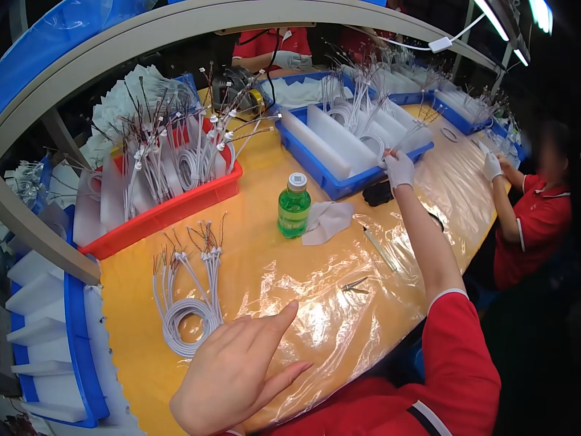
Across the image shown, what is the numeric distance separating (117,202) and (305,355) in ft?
1.70

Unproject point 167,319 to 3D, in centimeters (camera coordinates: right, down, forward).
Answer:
(-20.5, 17.0, 30.6)

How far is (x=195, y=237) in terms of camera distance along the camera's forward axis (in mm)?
452

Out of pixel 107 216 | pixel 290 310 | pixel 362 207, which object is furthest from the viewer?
pixel 362 207

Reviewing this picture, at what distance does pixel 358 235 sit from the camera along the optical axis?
475 millimetres

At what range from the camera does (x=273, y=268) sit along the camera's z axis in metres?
0.42

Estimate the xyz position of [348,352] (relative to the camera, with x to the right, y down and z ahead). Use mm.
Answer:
(108, 238, 340)

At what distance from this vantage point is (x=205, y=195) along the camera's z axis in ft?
1.49

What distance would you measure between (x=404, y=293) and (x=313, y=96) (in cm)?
74.3

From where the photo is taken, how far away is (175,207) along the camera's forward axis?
16.84 inches

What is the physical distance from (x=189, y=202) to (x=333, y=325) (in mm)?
380

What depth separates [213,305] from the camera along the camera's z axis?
35.0 centimetres

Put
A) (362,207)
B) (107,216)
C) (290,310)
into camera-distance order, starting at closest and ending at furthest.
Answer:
(290,310), (107,216), (362,207)

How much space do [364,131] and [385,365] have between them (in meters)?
0.59

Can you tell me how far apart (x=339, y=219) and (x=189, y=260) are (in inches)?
12.86

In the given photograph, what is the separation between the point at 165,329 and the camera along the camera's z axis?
0.29m

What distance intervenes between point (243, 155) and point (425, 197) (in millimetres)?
528

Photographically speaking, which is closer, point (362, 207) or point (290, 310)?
point (290, 310)

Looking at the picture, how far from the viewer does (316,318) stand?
36.9cm

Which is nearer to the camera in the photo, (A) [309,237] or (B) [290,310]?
(B) [290,310]

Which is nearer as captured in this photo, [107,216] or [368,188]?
[107,216]

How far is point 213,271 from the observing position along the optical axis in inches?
15.77

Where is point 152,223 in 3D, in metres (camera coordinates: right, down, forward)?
(-0.301, 0.011, 0.423)
